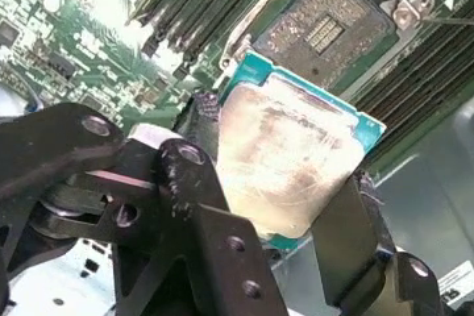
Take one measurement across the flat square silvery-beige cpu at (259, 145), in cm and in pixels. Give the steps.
True span ≈ 4.0 cm
Edge pixels: (217, 121), (336, 189)
Span in pixels = sqrt((336 - 217)^2 + (189 - 121)^2) = 137 px
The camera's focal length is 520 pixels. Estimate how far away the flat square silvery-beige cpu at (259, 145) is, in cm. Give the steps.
Distance from the camera = focal length * true span / span in pixels = 520 * 4.0 / 137 = 15.2 cm
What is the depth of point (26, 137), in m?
0.090
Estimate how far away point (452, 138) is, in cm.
29.7
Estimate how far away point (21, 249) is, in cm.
9.4
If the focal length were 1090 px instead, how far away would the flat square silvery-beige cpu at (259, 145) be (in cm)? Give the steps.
Distance from the camera = focal length * true span / span in pixels = 1090 * 4.0 / 137 = 31.8 cm
